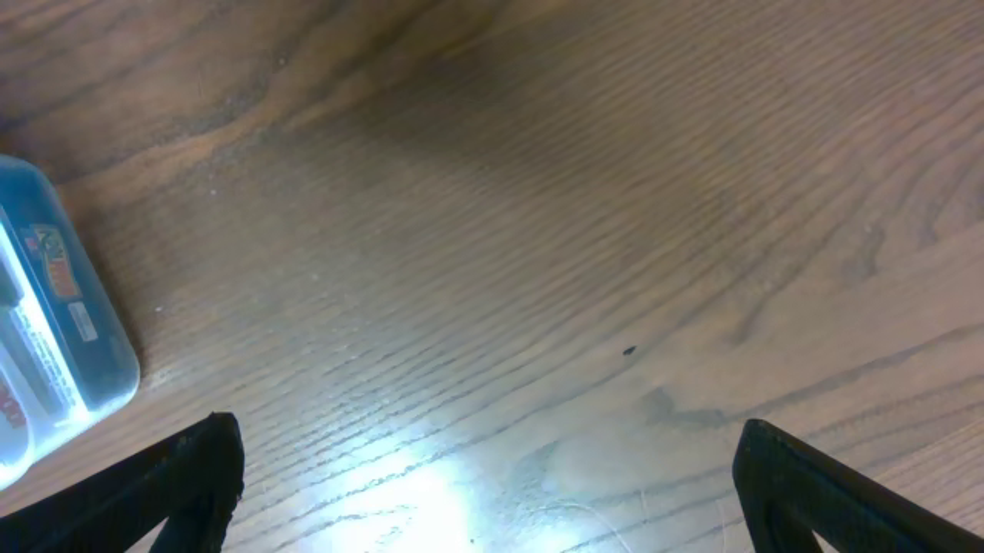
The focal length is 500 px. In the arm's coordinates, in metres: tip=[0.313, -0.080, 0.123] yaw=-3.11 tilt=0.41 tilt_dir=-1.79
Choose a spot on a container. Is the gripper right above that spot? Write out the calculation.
Container: at (69, 369)
Going straight down, the gripper lands at: (457, 341)
Offset right in the picture ≈ -0.145 m
Offset up in the picture ≈ -0.004 m
Picture right, in the arm's axes = (cos(yaw), sin(yaw)) = (cos(-3.11), sin(-3.11)) = (-1.000, -0.032)
Picture up, in the arm's axes = (-sin(yaw), cos(yaw)) = (0.032, -1.000)
Move = offset right × picture right + offset up × picture up = -0.145 × (-1.000, -0.032) + (-0.004) × (0.032, -1.000) = (0.145, 0.009) m
Goal = tip + move = (0.313, -0.080) + (0.145, 0.009) = (0.458, -0.071) m
Distance to move = √(0.145² + 0.009²) = 0.145 m
Lined up (within 0.02 m)? 0.145 ≥ 0.02, so no
